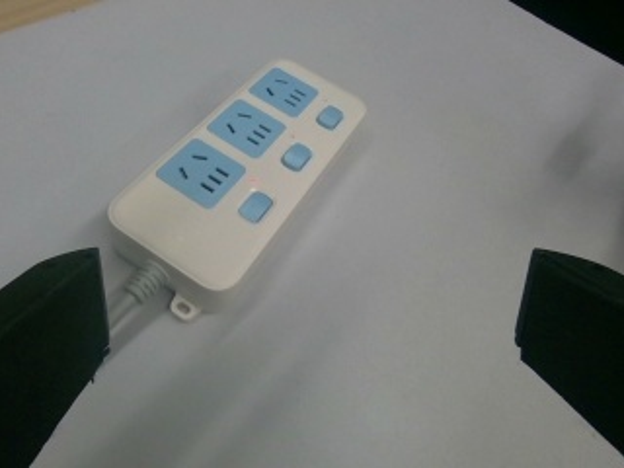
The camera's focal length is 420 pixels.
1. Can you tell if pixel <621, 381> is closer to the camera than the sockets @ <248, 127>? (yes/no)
Yes
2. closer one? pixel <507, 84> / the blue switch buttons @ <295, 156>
The blue switch buttons @ <295, 156>
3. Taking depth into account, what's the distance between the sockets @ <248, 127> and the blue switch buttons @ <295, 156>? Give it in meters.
0.032 m
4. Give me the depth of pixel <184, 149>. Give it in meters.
0.214 m
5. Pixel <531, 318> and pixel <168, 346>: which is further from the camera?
Pixel <168, 346>
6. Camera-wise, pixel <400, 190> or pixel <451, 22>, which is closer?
Pixel <400, 190>
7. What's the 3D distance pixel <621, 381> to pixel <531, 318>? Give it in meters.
0.018 m
